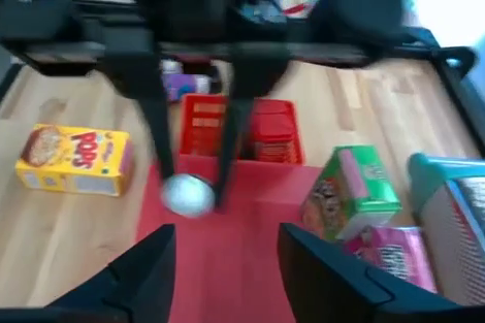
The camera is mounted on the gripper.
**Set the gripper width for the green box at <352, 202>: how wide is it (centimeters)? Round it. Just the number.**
8

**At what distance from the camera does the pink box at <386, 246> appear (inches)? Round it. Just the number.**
10

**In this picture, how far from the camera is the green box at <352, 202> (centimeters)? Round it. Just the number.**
30

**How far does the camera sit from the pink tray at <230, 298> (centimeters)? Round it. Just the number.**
36

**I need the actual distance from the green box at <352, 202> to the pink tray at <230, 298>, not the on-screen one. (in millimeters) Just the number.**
160

